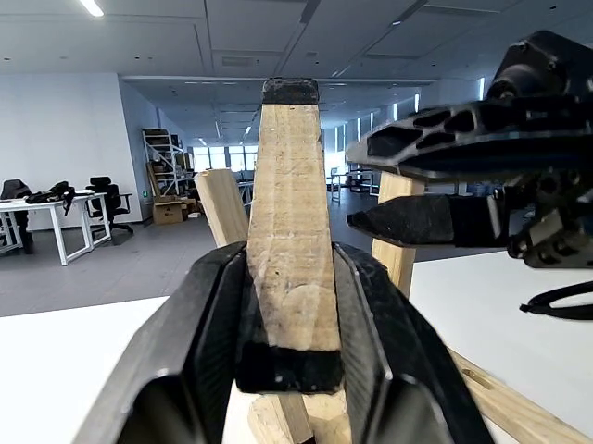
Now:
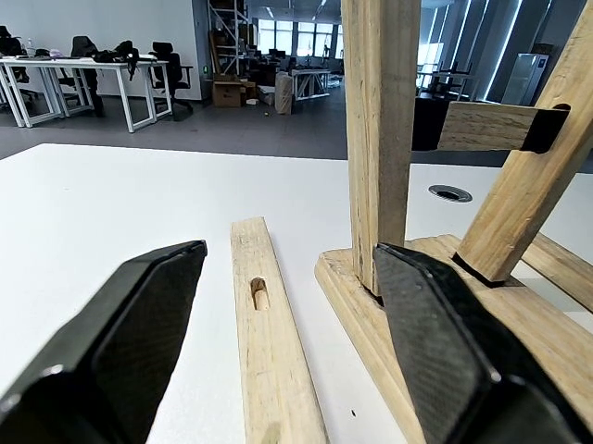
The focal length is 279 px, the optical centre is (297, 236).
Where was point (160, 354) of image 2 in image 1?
on the gripper
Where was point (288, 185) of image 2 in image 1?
hidden
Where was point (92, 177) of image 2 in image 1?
[22, 355]
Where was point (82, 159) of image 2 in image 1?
[11, 334]
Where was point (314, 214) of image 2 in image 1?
hidden
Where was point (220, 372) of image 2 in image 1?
out of view
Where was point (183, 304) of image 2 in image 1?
on the gripper
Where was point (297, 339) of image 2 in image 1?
out of view
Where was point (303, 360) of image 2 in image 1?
out of view
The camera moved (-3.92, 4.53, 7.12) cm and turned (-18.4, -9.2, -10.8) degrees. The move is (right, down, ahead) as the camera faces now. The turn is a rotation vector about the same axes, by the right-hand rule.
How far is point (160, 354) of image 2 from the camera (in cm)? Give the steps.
In image 1: it moves with the camera, so can't triangulate
Depth ~ 6.8 cm
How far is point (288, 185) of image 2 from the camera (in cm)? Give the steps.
In image 1: hidden, so can't triangulate
Depth ~ 41.3 cm
